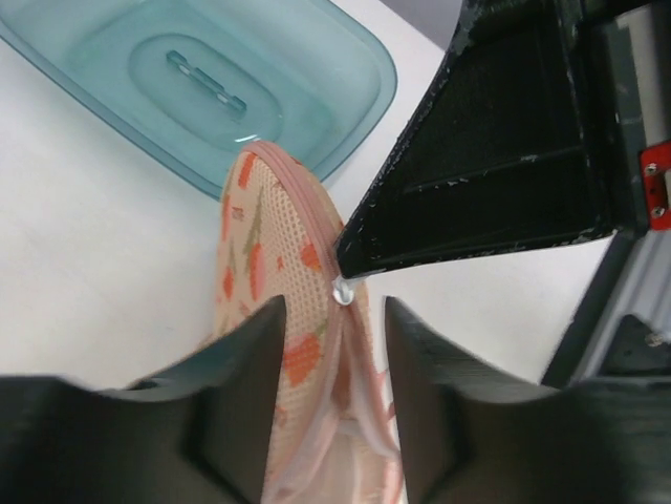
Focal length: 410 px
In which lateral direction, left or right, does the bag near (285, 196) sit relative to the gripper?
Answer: left
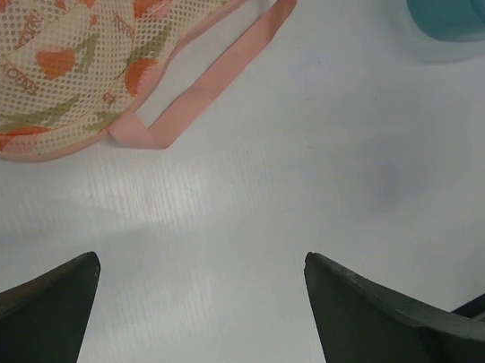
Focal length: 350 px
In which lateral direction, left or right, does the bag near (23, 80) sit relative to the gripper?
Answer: left
